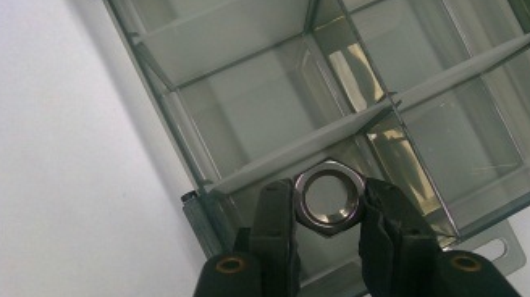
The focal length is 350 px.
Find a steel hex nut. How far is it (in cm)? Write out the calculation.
Location: (328, 223)
Edges: (329, 160), (329, 236)
Size in pixels = 236 - 160 = 76 px
True size: about 2.1 cm
Depth = focal length * true size / size in pixels = 350 * 2.1 / 76 = 9.7 cm
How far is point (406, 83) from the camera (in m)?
0.155
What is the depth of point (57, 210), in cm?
13.8
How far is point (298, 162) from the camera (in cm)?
14.6
